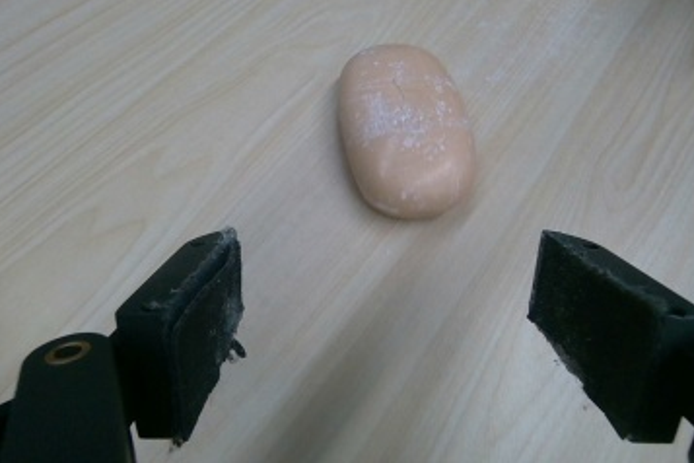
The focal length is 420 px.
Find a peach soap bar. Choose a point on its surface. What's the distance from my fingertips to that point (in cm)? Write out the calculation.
Where the fingertips would meet: pixel (386, 257), depth ≈ 11.4 cm
Peach soap bar: pixel (405, 129), depth ≈ 18.0 cm
Ahead = object depth - fingertip depth = 18.0 - 11.4 = 6.6 cm
Right of the fingertips ≈ 1.4 cm
Down from the fingertips ≈ -5.0 cm
Total distance = √(ahead² + right² + down²) = √(6.6² + 1.4² + (-5.0)²) = 8.4 cm
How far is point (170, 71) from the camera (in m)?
0.22
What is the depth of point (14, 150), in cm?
19.7
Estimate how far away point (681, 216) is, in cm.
19.8
